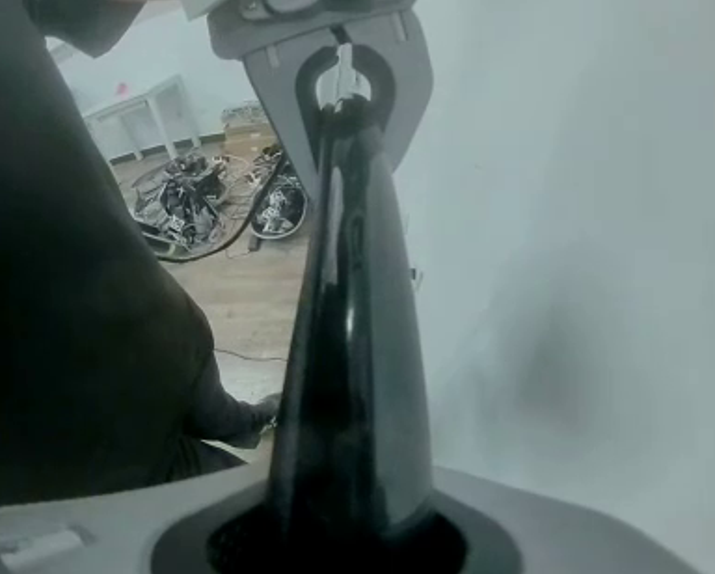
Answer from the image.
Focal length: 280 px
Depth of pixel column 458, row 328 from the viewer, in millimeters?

577 mm

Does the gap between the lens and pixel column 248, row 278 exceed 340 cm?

No

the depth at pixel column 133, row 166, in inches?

86.2 in

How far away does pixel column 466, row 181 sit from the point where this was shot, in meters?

0.527 m

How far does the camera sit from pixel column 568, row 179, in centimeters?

24.9 cm

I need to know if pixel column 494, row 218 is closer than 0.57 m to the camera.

Yes

